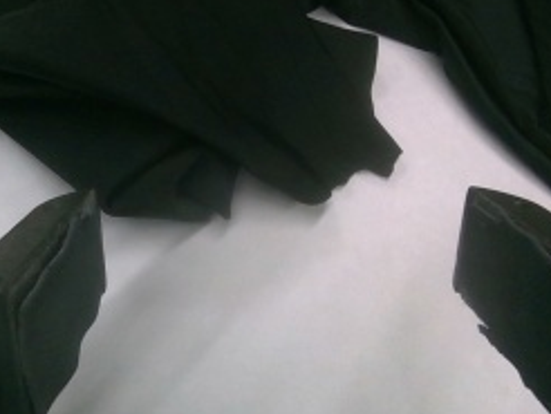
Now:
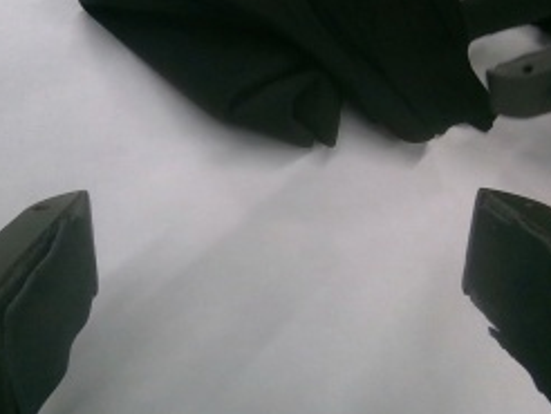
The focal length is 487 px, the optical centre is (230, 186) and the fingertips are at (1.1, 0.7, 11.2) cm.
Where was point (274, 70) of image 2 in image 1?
[155, 152]
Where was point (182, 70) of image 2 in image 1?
[61, 153]
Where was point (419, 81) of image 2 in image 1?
[316, 138]
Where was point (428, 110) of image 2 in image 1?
[326, 165]
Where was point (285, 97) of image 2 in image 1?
[170, 178]
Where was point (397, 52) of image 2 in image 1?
[291, 112]
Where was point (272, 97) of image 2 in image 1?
[156, 180]
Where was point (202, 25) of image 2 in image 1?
[81, 103]
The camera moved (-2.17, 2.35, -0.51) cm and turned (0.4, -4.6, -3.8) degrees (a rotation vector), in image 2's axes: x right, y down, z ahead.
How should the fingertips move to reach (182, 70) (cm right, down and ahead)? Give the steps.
In image 1: (61, 153)
Lens distortion: small
Without the rotation = (61, 153) rotated by (-0.4, 4.6, 3.8) degrees = (106, 148)
Disparity in y = 148 - 70 = 78 px
Pixels from centre = 148 - 186 = -38 px
Depth = (focal length * move down - pixels from centre * move ahead) / disparity = (487 * 2.35 - (-38) * (-0.51)) / 78 = (1144.45 - 19.38) / 78 = 1125.07 / 78 = 14.4 cm
Right of the camera = (x - centre x) * depth / focal length = (182 - 230) * 14.4 / 487 = -1.4 cm
Down from the camera = (y - centre y) * depth / focal length = (70 - 186) * 14.4 / 487 = -3.4 cm
From the fingertips = (right, down, depth) - fingertips = (-1.4, -3.4, 14.4) - (1.1, 0.7, 11.2) = (-2.5, -4.1, 3.2) cm
Is that point where the fingertips would close? no
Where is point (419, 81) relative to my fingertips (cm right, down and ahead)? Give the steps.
In image 1: (316, 138)
Lens distortion: small
Without the rotation = (316, 138) rotated by (-0.4, 4.6, 3.8) degrees = (360, 148)
Disparity in y = 148 - 81 = 67 px
Pixels from centre = 148 - 186 = -38 px
Depth = (focal length * move down - pixels from centre * move ahead) / disparity = (487 * 2.35 - (-38) * (-0.51)) / 67 = (1144.45 - 19.38) / 67 = 1125.07 / 67 = 16.8 cm
Right of the camera = (x - centre x) * depth / focal length = (419 - 230) * 16.8 / 487 = 6.5 cm
Down from the camera = (y - centre y) * depth / focal length = (81 - 186) * 16.8 / 487 = -3.6 cm
From the fingertips = (right, down, depth) - fingertips = (6.5, -3.6, 16.8) - (1.1, 0.7, 11.2) = (5.4, -4.3, 5.6) cm
Is that point where the fingertips would close? no
